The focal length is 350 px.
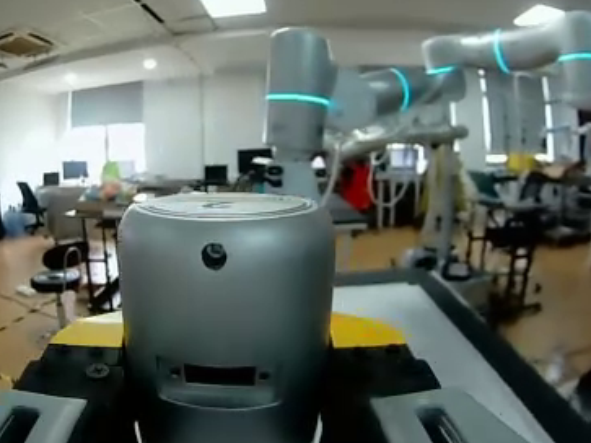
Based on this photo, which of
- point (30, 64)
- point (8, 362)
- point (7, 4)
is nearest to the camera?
point (8, 362)

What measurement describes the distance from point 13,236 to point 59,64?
265.0 centimetres

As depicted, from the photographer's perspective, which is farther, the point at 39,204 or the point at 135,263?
the point at 39,204

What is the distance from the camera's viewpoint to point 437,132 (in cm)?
191.1

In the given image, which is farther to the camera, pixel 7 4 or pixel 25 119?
pixel 25 119

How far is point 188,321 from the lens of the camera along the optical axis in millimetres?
67

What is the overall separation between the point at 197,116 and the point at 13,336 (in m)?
3.880

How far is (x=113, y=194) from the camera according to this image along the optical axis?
6.894ft

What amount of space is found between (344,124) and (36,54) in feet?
15.309

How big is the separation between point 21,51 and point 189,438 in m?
4.832

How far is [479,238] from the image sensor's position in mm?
2465

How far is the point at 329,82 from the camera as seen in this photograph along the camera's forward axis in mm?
502

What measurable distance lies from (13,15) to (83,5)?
0.776 metres

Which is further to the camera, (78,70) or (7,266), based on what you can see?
(78,70)

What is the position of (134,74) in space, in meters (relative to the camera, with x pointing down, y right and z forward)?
(-2.146, -2.342, 4.333)

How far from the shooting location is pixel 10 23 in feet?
7.077

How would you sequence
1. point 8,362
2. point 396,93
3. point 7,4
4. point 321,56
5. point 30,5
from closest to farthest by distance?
point 321,56, point 396,93, point 8,362, point 7,4, point 30,5

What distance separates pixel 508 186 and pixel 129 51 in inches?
201.73

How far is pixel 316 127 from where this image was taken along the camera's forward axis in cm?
50.3

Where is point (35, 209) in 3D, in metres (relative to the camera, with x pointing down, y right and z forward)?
(-0.041, -3.832, 4.080)

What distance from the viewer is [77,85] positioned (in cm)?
426.7

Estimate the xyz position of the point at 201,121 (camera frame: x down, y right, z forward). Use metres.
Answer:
(-1.428, -1.340, 4.658)

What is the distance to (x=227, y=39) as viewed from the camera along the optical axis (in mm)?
3680
